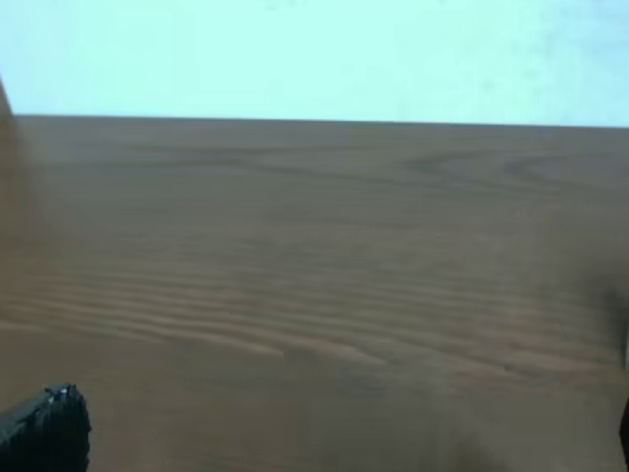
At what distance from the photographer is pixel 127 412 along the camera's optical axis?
31.5 centimetres

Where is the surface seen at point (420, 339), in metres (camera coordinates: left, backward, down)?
(-0.065, -0.343, 0.063)

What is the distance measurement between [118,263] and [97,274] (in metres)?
0.017

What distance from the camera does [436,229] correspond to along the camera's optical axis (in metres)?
0.439

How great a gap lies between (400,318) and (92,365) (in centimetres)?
19.0

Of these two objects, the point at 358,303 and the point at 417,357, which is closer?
the point at 417,357

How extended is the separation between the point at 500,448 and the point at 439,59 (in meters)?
0.413

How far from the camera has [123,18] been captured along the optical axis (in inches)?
24.79

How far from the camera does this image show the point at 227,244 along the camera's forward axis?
1.457 feet

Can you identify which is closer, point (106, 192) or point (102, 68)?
point (106, 192)

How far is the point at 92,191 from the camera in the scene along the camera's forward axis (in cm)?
53.7

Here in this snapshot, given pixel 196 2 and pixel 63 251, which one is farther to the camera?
pixel 196 2

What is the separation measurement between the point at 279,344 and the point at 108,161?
342 mm

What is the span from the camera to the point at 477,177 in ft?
1.649

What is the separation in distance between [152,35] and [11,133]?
211mm

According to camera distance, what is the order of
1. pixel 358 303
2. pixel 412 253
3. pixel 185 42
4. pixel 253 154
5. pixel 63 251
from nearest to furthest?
1. pixel 358 303
2. pixel 412 253
3. pixel 63 251
4. pixel 253 154
5. pixel 185 42

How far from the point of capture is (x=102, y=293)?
406 mm

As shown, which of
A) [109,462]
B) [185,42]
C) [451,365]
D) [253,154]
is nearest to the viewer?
[109,462]

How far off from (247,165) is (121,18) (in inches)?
9.51

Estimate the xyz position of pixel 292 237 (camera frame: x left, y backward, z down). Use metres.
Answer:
(0.016, -0.446, 0.001)

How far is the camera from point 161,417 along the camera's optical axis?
31.1 centimetres

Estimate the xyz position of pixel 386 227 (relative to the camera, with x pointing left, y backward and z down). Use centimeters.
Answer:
(-5.8, -44.8, -0.7)

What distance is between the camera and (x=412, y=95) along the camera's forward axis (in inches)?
23.61
